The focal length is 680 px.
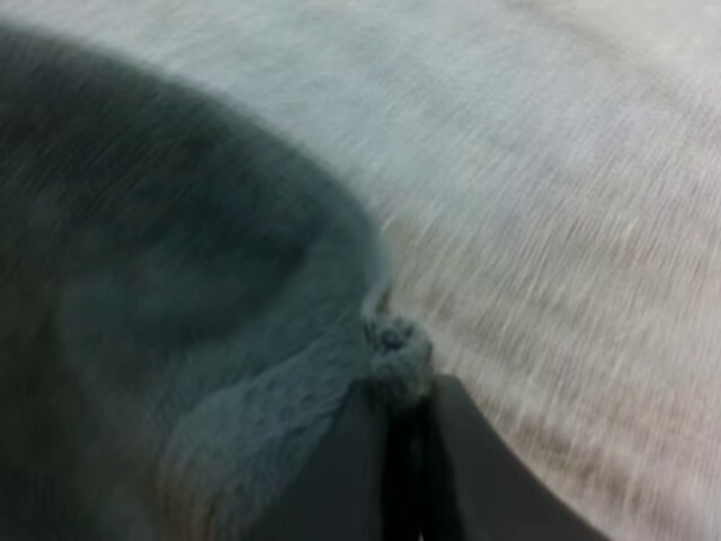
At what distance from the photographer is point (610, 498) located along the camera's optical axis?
0.259 m

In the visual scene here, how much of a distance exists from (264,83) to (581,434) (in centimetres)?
19.3

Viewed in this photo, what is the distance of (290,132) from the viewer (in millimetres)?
288

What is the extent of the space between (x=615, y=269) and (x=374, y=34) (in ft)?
0.468

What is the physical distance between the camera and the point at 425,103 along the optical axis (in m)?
0.293

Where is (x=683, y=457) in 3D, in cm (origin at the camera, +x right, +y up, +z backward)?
(11.9, -6.6, -26.1)

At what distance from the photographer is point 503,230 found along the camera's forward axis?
28.1 centimetres

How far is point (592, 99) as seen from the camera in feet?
0.964

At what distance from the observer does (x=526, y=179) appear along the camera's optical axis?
28.6cm

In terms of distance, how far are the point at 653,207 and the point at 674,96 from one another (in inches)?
2.00

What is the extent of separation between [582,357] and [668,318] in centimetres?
3.9

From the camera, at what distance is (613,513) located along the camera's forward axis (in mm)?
258

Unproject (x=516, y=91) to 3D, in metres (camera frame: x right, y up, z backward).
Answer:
(0.063, 0.081, -0.294)

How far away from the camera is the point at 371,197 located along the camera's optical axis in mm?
283

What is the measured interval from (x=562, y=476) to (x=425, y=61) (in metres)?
0.179

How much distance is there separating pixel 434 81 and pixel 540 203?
0.227 ft

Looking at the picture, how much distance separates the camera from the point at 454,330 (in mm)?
272

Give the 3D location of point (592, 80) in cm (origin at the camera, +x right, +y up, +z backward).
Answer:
(9.5, 8.6, -29.5)
